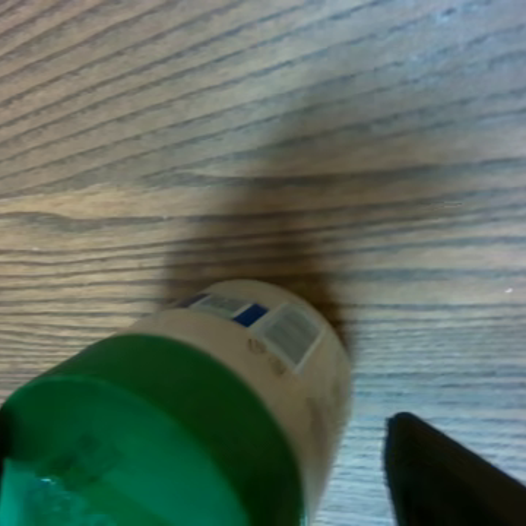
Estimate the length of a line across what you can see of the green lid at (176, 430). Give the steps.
Actual span: about 5.1 cm
Opposite edges: (10, 430), (279, 430)
Apparent span = 279 - 10 = 269 px
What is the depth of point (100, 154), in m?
0.169
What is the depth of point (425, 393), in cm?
15.1
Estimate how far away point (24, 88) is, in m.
0.172
